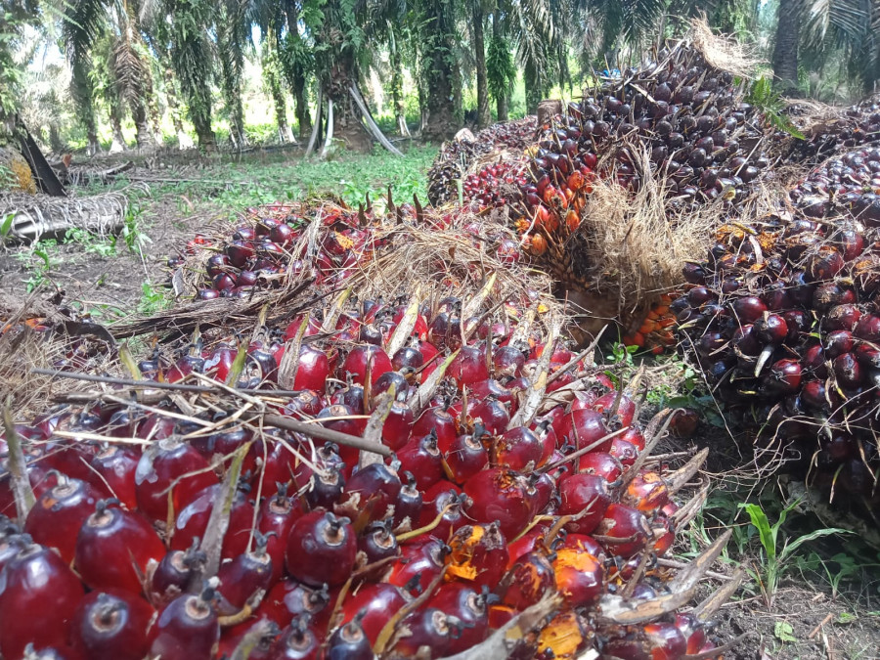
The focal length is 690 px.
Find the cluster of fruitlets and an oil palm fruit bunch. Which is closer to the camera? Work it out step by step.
Cluster of fruitlets: at (617, 138), depth ≈ 85.3 cm
Oil palm fruit bunch: at (474, 153), depth ≈ 161.8 cm
Depths: 85.3 < 161.8
Closer to the camera: cluster of fruitlets
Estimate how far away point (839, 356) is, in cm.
53.7
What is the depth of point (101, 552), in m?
0.301
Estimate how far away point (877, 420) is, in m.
0.520
